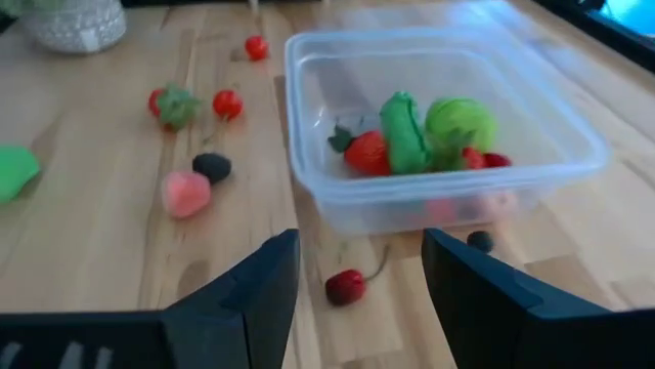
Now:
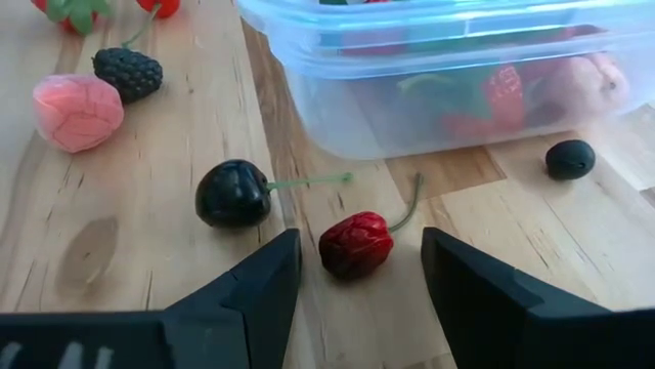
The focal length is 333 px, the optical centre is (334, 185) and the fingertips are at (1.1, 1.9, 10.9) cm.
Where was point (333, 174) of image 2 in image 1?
[336, 242]
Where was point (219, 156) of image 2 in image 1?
[267, 225]
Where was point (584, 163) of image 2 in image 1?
[486, 246]
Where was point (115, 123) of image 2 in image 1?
[206, 201]
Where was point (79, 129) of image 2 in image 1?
[187, 206]
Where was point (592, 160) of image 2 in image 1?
[491, 244]
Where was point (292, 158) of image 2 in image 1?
[312, 230]
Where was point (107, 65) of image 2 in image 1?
[203, 164]
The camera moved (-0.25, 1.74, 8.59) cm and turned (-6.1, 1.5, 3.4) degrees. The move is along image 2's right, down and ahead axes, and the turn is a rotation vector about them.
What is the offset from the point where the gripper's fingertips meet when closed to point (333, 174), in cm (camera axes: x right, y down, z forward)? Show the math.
Same point in image 1: (336, 242)
Lens distortion: small
Without the rotation = (336, 242) rotated by (6.1, -1.5, -3.4) degrees = (330, 206)
Disparity in y = 206 - 174 = 32 px
Pixels from centre = 206 - 185 = 21 px
Depth = (focal length · move down - pixels from centre · move ahead) / disparity = (333 · 1.74 - 21 · 8.59) / 32 = (579.42 - 180.39) / 32 = 399.03 / 32 = 12.5 cm
Right of the camera = (x - centre x) · depth / focal length = (333 - 334) · 12.5 / 333 = 0.0 cm
Down from the camera = (y - centre y) · depth / focal length = (174 - 185) · 12.5 / 333 = -0.4 cm
Offset = (right, down, depth) - fingertips = (0.0, -0.4, 12.5) - (1.1, 1.9, 10.9) = (-1.1, -2.3, 1.6) cm
If I closed now, would that point be between the fingertips? no
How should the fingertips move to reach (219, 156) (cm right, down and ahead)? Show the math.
Same point in image 1: (267, 225)
Lens distortion: small
Without the rotation = (267, 225) rotated by (6.1, -1.5, -3.4) degrees = (260, 194)
Disparity in x = 260 - 219 = 41 px
Pixels from centre = 260 - 334 = -74 px
Depth = (focal length · move right - pixels from centre · move ahead) / disparity = (333 · (-0.25) - (-74) · 8.59) / 41 = (-83.25 - (-635.66)) / 41 = 552.41 / 41 = 13.5 cm
Right of the camera = (x - centre x) · depth / focal length = (219 - 334) · 13.5 / 333 = -4.7 cm
Down from the camera = (y - centre y) · depth / focal length = (156 - 185) · 13.5 / 333 = -1.2 cm
Offset = (right, down, depth) - fingertips = (-4.7, -1.2, 13.5) - (1.1, 1.9, 10.9) = (-5.8, -3.1, 2.6) cm
If I closed now, would that point be between the fingertips? no
